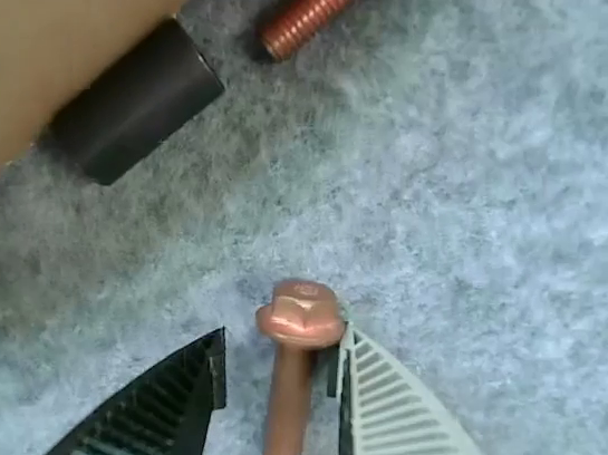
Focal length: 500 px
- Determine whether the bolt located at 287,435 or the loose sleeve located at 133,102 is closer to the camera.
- The loose sleeve is in front.
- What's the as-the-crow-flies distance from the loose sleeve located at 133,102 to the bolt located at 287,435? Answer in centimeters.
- I get 8.4 cm.
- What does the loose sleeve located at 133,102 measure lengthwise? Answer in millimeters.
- 34 mm, roughly.
